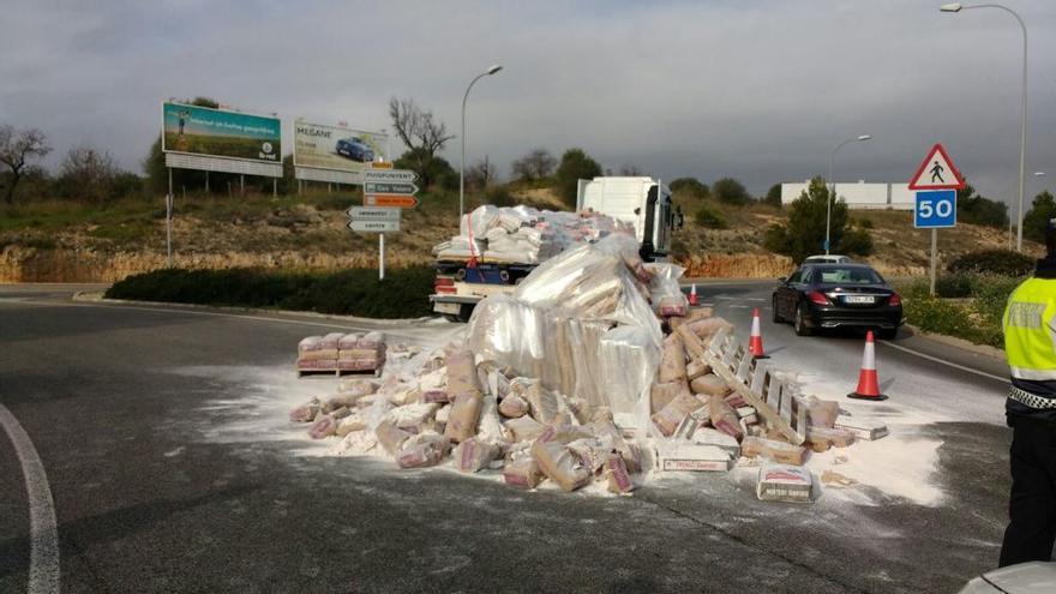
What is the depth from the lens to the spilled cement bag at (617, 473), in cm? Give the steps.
Opposite edges: (610, 453), (625, 494)
Physical size across the line of sight ~ 31.6 cm
Apparent size = sqrt((625 - 610)**2 + (494 - 453)**2) = 44 px
Focal length ~ 840 px
Depth = focal length * physical size / apparent size = 840 * 31.6 / 44 = 603.3 cm
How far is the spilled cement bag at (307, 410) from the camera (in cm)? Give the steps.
Opposite edges: (290, 419), (321, 403)
Physical size across the line of sight ~ 34.5 cm
Apparent size = sqrt((321 - 290)**2 + (419 - 403)**2) = 35 px
Depth = focal length * physical size / apparent size = 840 * 34.5 / 35 = 828.0 cm
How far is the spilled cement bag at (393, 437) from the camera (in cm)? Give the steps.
Opposite edges: (377, 426), (402, 446)
Physical size across the line of sight ~ 27.6 cm
Apparent size = sqrt((402 - 377)**2 + (446 - 426)**2) = 32 px
Depth = focal length * physical size / apparent size = 840 * 27.6 / 32 = 724.5 cm
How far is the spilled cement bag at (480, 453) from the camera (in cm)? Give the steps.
Opposite edges: (453, 453), (500, 453)
Physical size across the line of sight ~ 37.5 cm
Apparent size = 500 - 453 = 47 px
Depth = focal length * physical size / apparent size = 840 * 37.5 / 47 = 670.2 cm
